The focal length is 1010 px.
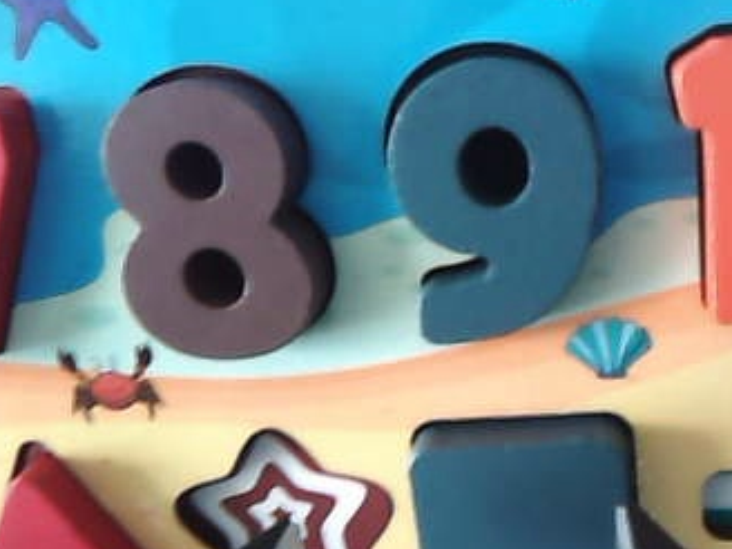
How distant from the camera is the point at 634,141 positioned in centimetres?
14.4

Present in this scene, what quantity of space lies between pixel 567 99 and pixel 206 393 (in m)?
0.076

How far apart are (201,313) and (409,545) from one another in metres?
0.053

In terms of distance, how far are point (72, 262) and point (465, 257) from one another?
6.2 cm

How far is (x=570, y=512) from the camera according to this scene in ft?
0.502

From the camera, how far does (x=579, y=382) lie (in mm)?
157

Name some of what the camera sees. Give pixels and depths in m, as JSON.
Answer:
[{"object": "cube", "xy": [523, 523], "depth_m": 0.155}]

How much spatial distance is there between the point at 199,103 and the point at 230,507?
0.228 feet

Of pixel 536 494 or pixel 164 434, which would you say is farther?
pixel 164 434

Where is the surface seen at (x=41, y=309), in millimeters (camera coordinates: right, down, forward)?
(-51, 6, 172)

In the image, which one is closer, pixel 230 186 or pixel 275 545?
pixel 275 545

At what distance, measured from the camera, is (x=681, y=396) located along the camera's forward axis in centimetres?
15.4

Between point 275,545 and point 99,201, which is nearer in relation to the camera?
point 275,545

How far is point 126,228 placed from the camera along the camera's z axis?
0.164 metres

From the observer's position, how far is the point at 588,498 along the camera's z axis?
0.152 m

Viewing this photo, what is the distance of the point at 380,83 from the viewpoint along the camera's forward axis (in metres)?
0.150

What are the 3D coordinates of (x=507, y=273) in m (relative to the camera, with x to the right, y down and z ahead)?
(0.020, 0.000, 0.145)

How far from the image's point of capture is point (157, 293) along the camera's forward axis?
15.8cm
